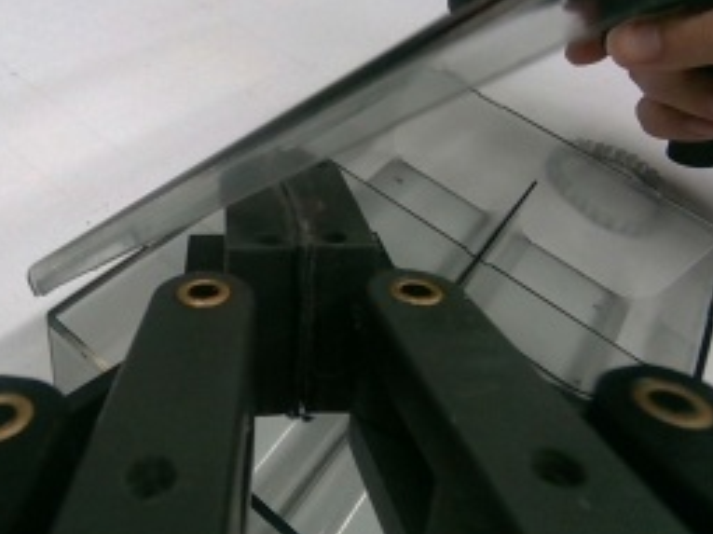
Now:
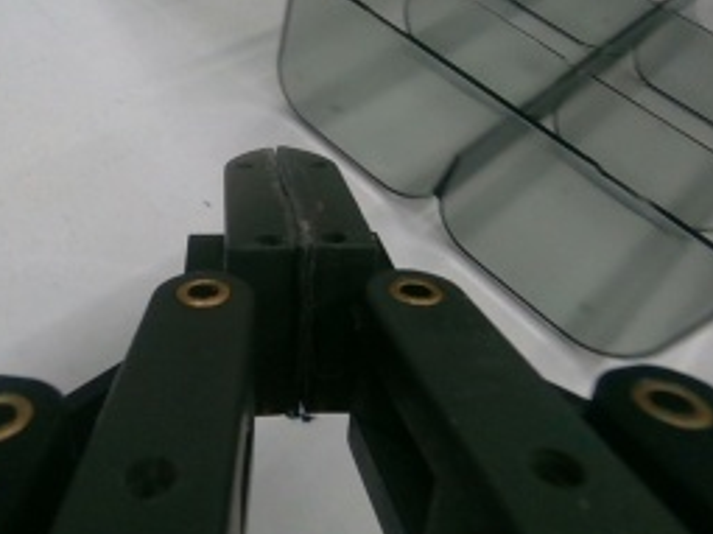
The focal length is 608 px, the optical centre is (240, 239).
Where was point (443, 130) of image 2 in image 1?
hidden
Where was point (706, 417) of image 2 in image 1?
on the gripper
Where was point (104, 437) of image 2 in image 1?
on the gripper
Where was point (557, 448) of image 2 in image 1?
on the gripper
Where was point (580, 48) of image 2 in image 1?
hidden
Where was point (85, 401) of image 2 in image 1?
on the gripper
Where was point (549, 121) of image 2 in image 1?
hidden
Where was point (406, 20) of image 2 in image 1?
hidden
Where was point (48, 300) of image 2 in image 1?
out of view
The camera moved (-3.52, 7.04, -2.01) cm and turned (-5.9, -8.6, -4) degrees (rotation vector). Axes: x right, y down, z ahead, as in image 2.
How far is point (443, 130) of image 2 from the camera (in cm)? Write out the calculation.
In image 1: hidden, so can't triangulate
Depth ~ 14.6 cm
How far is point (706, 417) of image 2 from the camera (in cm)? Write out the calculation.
In image 1: it moves with the camera, so can't triangulate
Depth ~ 5.9 cm
